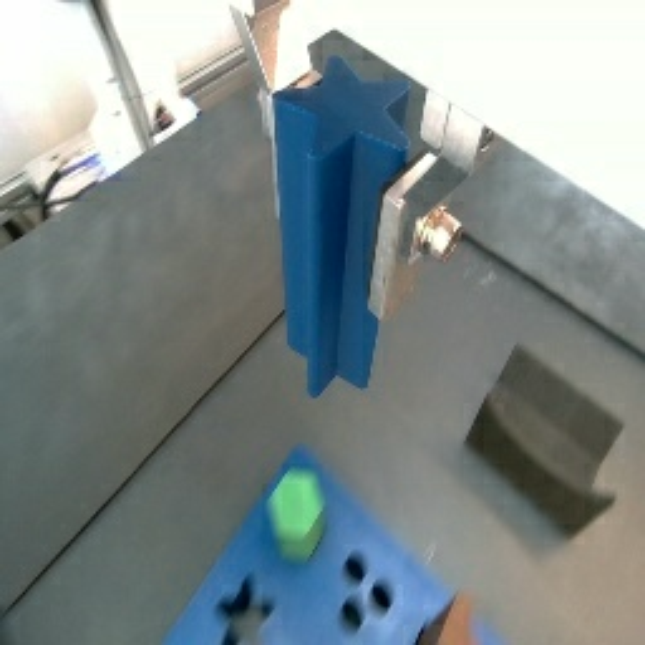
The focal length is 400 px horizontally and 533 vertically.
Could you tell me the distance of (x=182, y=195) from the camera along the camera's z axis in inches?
17.85

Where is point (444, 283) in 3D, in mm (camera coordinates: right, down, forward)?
(183, -44, 555)

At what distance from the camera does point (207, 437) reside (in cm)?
44.9

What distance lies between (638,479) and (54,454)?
603 millimetres

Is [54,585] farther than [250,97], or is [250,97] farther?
[250,97]

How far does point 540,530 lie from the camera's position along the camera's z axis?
394 millimetres

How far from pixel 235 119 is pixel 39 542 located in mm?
402

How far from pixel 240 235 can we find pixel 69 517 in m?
0.293

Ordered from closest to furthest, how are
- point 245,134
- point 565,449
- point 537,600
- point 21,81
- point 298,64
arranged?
point 298,64 → point 537,600 → point 565,449 → point 245,134 → point 21,81

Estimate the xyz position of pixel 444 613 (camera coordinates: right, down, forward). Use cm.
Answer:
(8.1, 13.6, 24.5)

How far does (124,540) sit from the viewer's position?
0.395 meters

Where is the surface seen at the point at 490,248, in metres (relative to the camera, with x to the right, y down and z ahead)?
(0.254, -0.084, 0.570)

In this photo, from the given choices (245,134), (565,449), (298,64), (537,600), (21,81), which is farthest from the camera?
(21,81)

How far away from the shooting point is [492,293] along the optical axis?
54.5 centimetres

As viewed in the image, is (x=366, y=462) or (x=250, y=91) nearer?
(x=366, y=462)

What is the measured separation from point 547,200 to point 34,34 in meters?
0.874

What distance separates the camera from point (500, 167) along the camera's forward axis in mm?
567

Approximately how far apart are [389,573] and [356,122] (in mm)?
300

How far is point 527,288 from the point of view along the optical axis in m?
0.548

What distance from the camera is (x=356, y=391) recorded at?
47.4cm

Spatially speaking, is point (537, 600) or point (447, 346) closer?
point (537, 600)

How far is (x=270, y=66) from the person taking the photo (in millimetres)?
120

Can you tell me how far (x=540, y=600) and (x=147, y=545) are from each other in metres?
0.380
